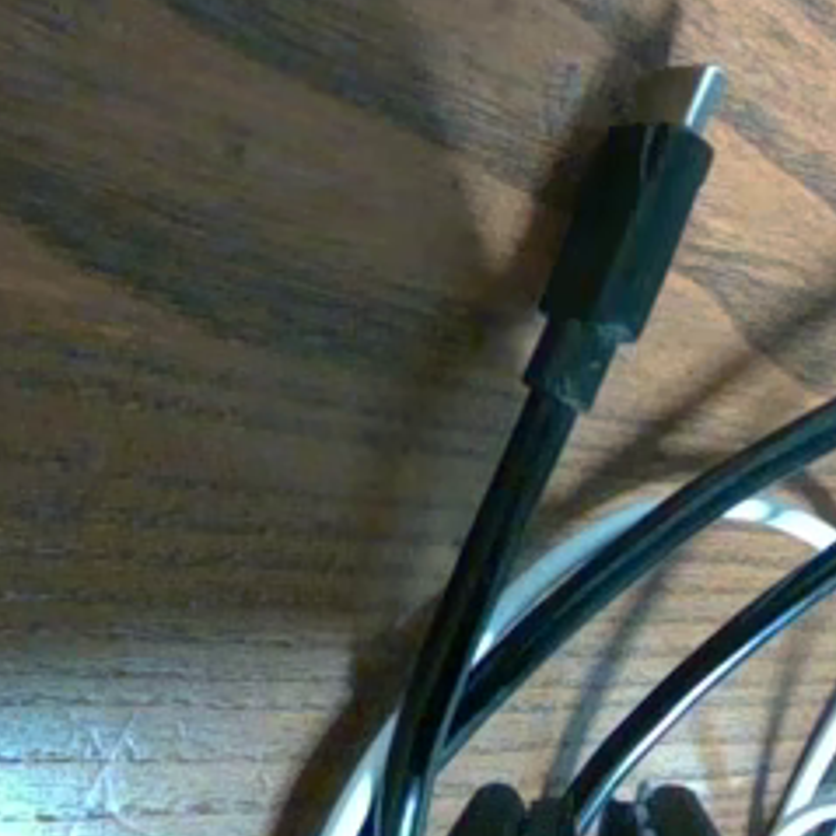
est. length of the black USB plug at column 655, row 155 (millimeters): 32
